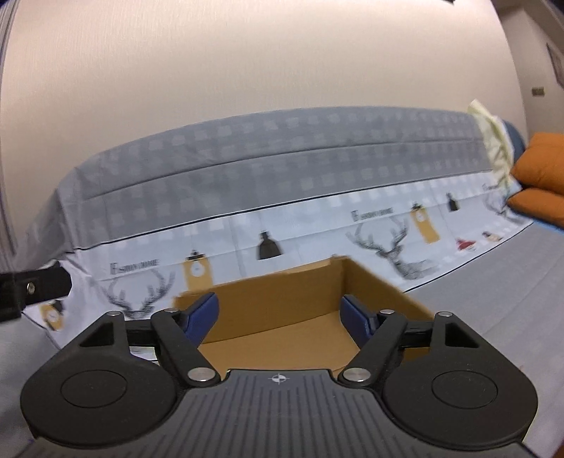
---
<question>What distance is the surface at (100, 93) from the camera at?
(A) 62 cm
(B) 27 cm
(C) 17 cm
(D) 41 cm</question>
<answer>(A) 62 cm</answer>
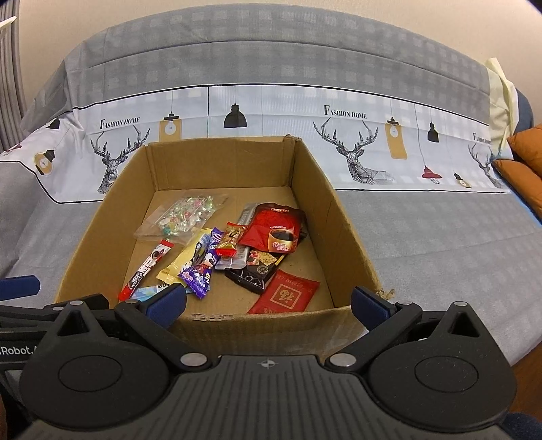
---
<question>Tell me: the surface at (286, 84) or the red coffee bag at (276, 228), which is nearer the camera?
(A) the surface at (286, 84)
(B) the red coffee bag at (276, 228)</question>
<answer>(B) the red coffee bag at (276, 228)</answer>
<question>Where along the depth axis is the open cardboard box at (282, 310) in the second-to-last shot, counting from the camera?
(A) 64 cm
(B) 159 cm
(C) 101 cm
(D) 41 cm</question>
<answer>(D) 41 cm</answer>
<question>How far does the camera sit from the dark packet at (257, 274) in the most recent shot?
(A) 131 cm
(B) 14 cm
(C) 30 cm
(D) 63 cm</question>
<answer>(C) 30 cm</answer>
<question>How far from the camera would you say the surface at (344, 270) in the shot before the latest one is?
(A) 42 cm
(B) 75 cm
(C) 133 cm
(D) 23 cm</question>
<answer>(A) 42 cm</answer>
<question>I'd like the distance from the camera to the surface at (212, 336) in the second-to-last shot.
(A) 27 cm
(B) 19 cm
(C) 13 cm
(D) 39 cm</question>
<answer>(D) 39 cm</answer>
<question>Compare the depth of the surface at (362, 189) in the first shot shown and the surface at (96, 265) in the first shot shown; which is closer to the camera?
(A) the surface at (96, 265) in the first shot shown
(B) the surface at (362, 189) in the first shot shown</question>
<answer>(A) the surface at (96, 265) in the first shot shown</answer>
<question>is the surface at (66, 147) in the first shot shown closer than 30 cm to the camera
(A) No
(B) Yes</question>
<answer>(A) No</answer>
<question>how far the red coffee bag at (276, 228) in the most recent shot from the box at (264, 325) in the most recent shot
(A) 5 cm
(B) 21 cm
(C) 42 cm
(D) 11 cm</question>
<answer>(B) 21 cm</answer>
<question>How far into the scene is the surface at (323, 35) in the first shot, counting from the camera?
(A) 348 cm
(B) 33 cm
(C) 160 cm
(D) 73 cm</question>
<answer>(D) 73 cm</answer>
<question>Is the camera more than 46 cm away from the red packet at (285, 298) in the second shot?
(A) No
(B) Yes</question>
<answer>(A) No</answer>
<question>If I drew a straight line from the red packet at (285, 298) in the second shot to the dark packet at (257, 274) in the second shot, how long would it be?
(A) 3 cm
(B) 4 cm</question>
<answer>(B) 4 cm</answer>
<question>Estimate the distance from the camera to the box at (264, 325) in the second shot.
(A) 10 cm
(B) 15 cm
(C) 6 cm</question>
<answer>(B) 15 cm</answer>
